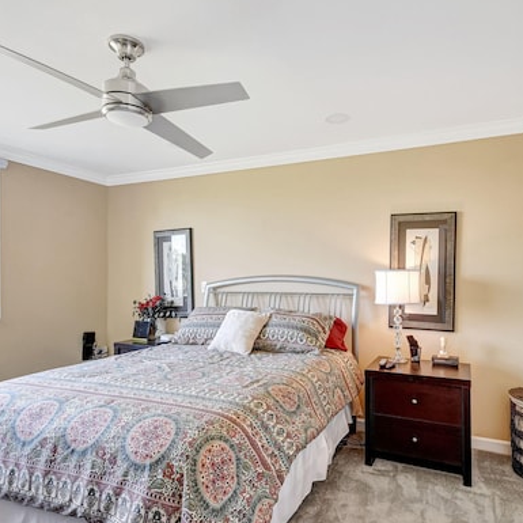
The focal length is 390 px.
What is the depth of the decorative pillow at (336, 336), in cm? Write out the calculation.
Endpoints: (336, 317), (336, 350)
Real size ≈ 28.2 cm
Apparent size = 350 - 317 = 33 px
Depth = focal length * real size / apparent size = 390 * 28.2 / 33 = 333.3 cm
